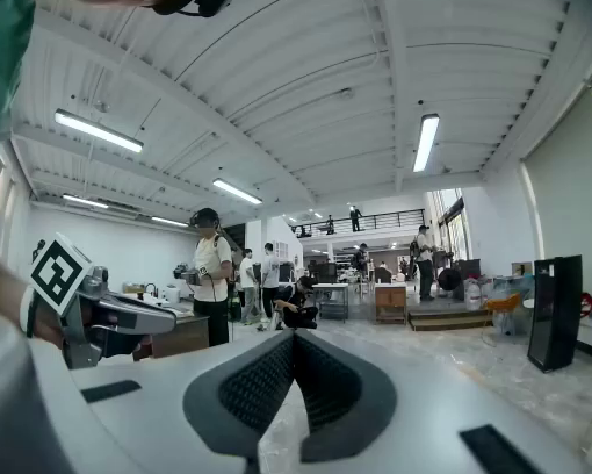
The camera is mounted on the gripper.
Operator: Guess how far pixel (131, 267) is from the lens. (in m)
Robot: 4.077 meters
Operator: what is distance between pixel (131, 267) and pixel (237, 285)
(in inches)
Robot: 134.9 inches
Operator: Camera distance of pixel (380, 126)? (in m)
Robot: 1.957 meters
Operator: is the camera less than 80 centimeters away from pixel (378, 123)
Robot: No
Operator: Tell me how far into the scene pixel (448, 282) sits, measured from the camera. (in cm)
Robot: 312.8 centimeters
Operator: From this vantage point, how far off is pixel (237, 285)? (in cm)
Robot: 454.0 centimeters
